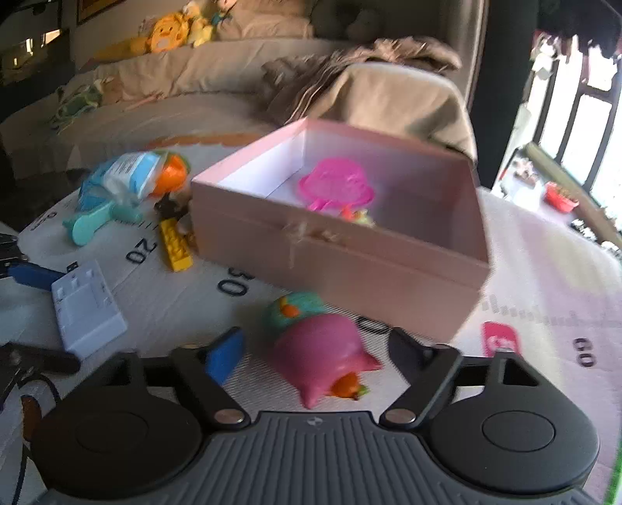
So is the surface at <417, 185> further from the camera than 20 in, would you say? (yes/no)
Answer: No.
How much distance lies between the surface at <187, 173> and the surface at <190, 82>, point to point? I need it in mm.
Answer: 1211 mm.
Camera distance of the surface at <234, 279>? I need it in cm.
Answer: 20.5 cm.
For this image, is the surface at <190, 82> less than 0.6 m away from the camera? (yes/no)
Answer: No.
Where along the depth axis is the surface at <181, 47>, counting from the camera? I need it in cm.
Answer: 105.4 cm.
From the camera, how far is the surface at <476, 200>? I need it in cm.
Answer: 20.4 cm.
